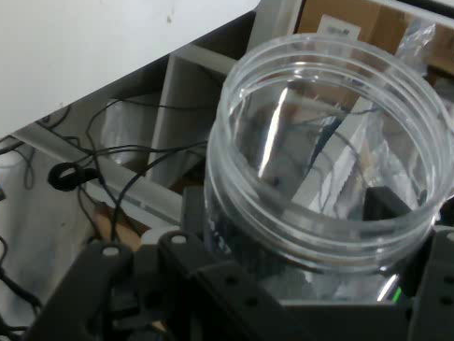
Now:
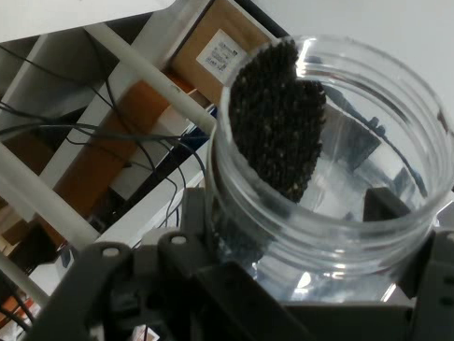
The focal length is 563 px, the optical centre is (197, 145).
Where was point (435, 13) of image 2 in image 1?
out of view
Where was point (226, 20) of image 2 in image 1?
[327, 3]
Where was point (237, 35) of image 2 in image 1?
[343, 12]
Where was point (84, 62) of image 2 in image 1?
[210, 94]
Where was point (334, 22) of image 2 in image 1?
out of view
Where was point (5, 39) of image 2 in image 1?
[116, 76]
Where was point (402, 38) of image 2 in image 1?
out of view
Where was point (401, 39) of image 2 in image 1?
out of view
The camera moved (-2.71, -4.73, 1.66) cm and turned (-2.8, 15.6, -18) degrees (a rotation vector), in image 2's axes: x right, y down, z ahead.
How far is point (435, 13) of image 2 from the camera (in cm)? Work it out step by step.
Match in image 1: out of view, so can't triangulate
Depth by eye ≈ 101.2 cm
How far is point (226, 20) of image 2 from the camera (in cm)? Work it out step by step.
Match in image 1: (327, 3)
Lens distortion: small
Without the rotation = (327, 3) rotated by (2.8, -15.6, 18) degrees = (215, 2)
Disparity in y = 2 - 20 = -18 px
Pixels from centre = 2 - 145 = -143 px
Depth = (focal length * move down - pixels from centre * move ahead) / disparity = (563 * (-4.73) - (-143) * 1.66) / (-18) = (-2662.99 - (-237.38)) / (-18) = -2425.61 / (-18) = 134.8 cm
